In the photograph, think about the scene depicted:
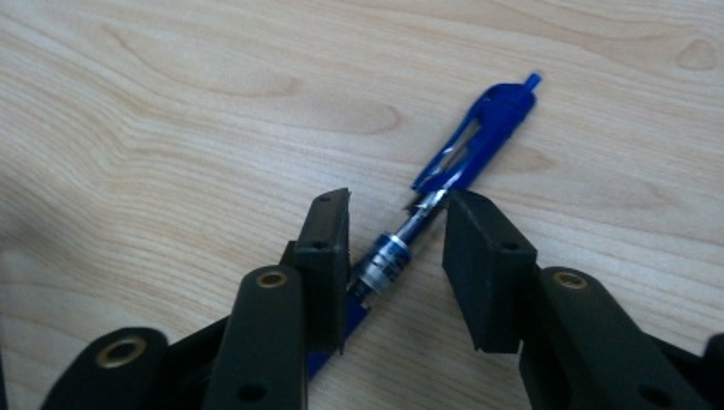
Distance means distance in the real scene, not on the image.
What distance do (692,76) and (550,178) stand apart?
6.5cm

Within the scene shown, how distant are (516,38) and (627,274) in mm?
91

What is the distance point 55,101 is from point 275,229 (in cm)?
11.2

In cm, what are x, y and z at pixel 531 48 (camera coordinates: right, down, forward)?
(6.4, -5.8, 13.6)

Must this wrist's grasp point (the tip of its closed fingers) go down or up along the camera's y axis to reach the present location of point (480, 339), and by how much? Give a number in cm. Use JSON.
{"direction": "down", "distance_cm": 2.0}

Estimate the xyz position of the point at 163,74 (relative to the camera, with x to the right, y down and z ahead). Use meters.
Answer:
(-0.080, -0.053, 0.148)

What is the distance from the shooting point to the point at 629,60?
5.14 inches

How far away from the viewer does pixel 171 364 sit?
0.059 m

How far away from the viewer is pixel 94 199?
130 mm

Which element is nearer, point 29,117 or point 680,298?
point 680,298

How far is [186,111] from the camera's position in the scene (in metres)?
0.140

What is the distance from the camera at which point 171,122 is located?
13.9cm

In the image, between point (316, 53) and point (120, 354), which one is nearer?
point (120, 354)

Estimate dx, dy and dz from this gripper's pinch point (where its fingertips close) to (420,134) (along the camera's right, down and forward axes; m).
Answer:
(0.012, -0.033, 0.015)

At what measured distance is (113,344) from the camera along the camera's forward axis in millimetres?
57

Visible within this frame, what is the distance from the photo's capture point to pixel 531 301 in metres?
0.068

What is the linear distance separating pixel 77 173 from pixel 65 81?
4.7cm

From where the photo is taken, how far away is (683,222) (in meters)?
0.108

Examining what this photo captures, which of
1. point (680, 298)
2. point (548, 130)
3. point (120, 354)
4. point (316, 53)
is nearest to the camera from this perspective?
point (120, 354)

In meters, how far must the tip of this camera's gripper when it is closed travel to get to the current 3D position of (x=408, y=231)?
0.012

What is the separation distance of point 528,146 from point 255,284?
9.9 cm

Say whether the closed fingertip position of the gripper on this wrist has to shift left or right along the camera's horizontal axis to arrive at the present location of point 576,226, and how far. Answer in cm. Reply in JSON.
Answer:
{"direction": "right", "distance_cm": 5.6}

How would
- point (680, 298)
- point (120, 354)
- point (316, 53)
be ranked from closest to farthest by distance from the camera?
point (120, 354) → point (680, 298) → point (316, 53)

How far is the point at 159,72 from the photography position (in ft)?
0.488

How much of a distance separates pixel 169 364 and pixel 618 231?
11.9 cm

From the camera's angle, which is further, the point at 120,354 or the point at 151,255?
the point at 151,255

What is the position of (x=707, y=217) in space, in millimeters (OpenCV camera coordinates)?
(102, 4, 108)
